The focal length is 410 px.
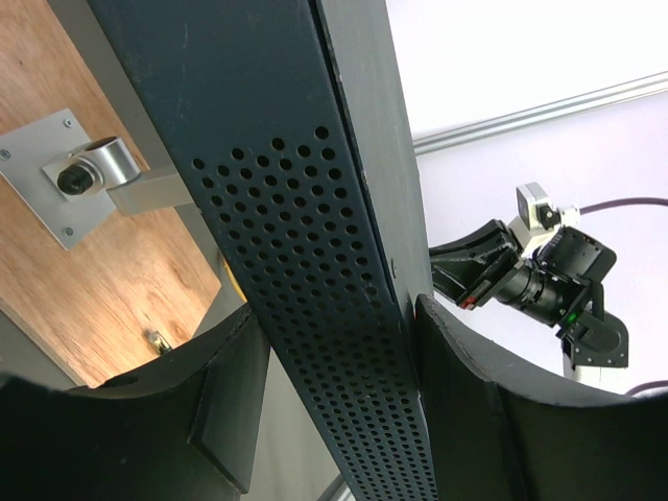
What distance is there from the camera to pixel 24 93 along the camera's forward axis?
0.347 meters

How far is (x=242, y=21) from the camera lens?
7.7 centimetres

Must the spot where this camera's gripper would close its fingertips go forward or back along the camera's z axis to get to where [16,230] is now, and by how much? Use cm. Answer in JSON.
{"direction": "forward", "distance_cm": 17.0}

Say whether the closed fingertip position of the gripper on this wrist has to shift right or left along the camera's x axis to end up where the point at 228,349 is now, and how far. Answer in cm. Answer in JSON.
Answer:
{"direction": "left", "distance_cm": 2.7}

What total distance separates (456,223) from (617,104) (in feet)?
1.410

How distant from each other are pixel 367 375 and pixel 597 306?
0.459 meters

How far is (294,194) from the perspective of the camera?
0.320 ft

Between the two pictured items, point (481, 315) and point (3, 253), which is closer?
point (3, 253)

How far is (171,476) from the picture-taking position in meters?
0.069

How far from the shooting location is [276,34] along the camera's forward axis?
0.077 m

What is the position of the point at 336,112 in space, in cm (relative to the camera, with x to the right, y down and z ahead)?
(-0.1, -2.9, 8.5)

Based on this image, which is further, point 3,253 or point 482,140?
point 482,140

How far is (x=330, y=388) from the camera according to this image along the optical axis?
0.139 meters

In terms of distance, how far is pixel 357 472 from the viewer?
17.1 cm

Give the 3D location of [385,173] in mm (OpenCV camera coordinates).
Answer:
(15, -25, 130)

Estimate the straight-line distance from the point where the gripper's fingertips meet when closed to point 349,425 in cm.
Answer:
4.6

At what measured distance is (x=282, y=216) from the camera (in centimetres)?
10.2

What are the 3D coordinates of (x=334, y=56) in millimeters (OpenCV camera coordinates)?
(-1, -39, 81)

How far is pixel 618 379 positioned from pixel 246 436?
52.0 centimetres

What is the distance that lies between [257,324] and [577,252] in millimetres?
473

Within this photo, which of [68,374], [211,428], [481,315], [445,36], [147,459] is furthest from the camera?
[481,315]

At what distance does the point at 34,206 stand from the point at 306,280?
333 mm

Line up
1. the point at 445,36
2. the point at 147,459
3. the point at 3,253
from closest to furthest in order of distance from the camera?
the point at 147,459
the point at 3,253
the point at 445,36

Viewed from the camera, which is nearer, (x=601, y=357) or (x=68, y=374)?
(x=68, y=374)

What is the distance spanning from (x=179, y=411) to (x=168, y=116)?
6.1cm

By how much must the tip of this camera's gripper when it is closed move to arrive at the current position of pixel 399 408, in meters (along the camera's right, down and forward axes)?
(0.020, 0.036, -0.007)

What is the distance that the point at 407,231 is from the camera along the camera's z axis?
0.569 feet
